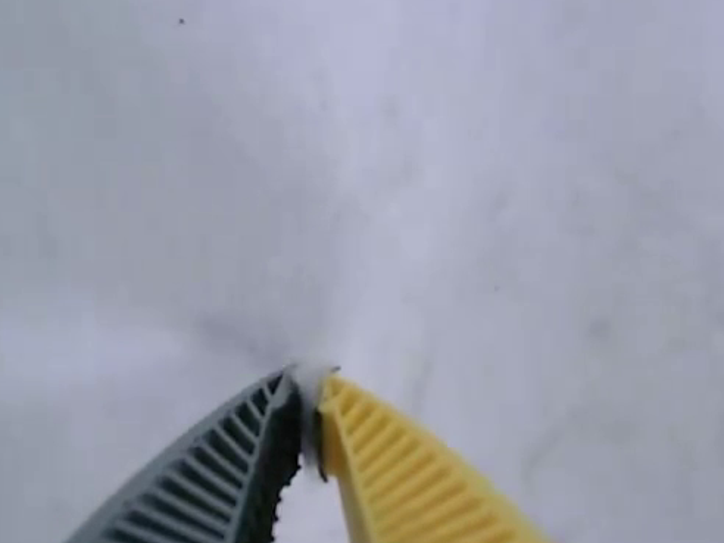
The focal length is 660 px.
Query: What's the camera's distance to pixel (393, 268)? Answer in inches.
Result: Around 5.0 in.
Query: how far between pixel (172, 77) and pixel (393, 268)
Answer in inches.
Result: They're about 2.1 in apart.
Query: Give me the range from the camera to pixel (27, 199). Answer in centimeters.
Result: Its depth is about 12.7 cm.
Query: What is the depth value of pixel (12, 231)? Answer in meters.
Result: Its depth is about 0.129 m.
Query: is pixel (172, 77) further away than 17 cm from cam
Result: no
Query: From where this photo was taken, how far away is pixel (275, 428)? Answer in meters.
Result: 0.109 m or so.
